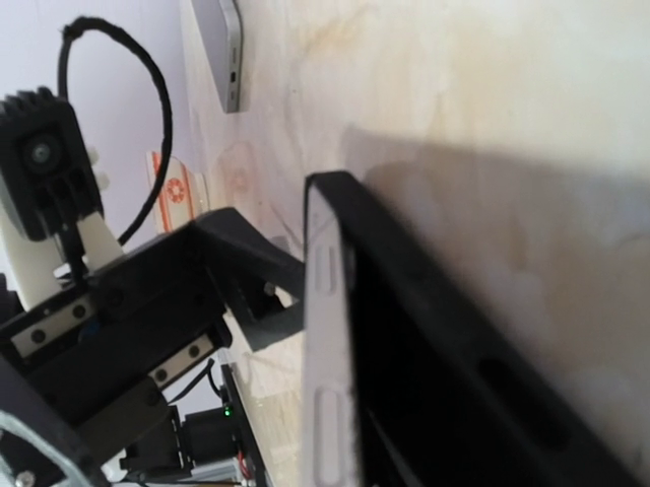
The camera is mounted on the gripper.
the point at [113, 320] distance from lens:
0.209 m
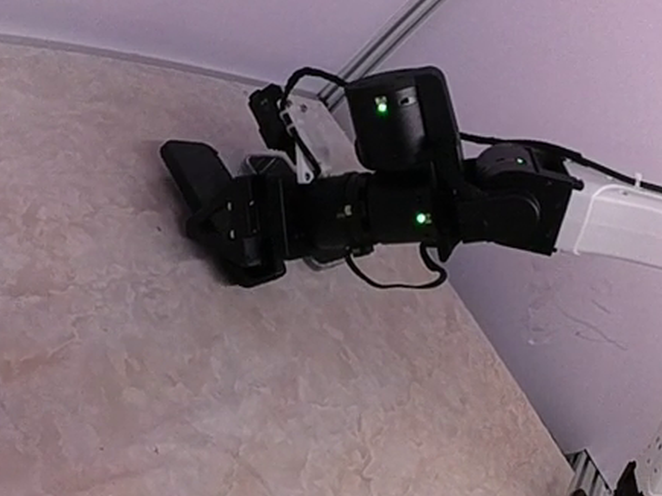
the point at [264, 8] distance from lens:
0.667 m
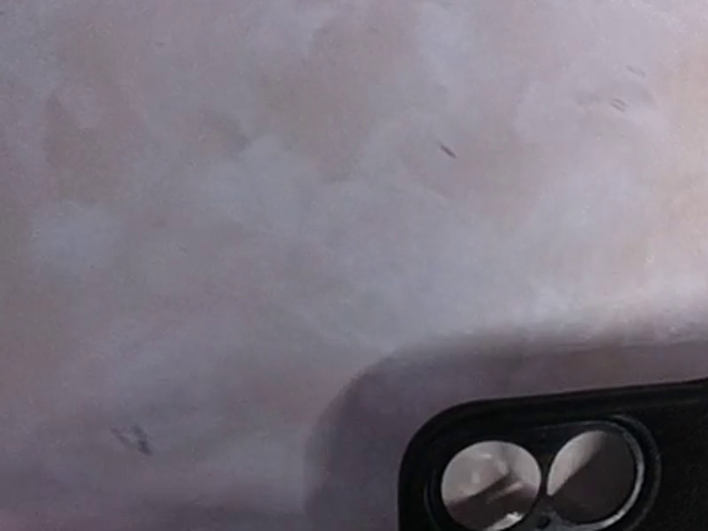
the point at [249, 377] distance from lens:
0.104 m
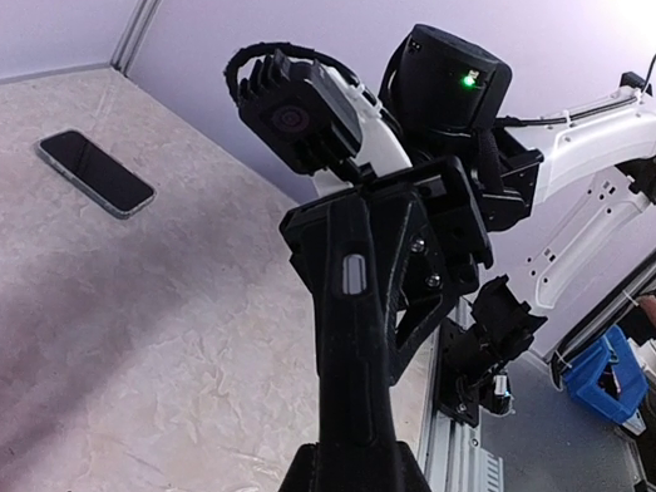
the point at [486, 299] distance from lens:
0.527 m
